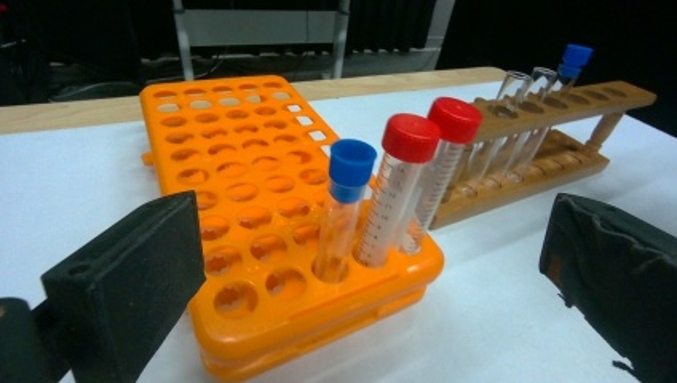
| lens-to-blue-capped tube at <347, 198> distance | 128 mm |
| the spot at pixel <261, 131> camera distance | 250 mm |
| camera depth of the spot at pixel <610, 131> | 338 mm |
| camera-nearest of the spot at pixel <438, 163> and the spot at pixel <422, 307> | the spot at pixel <438, 163> |
| the spot at pixel <483, 276> distance from viewpoint | 236 mm |
